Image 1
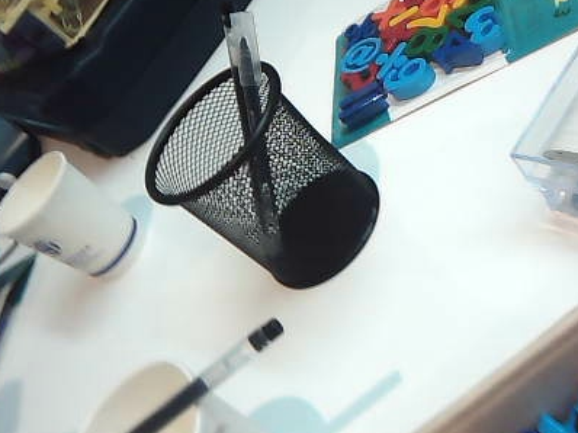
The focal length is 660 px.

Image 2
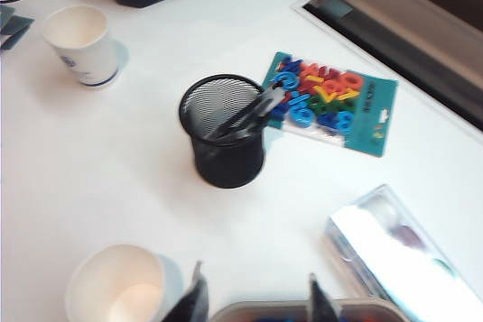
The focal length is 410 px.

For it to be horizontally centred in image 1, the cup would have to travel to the right.
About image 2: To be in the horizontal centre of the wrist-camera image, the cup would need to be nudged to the right.
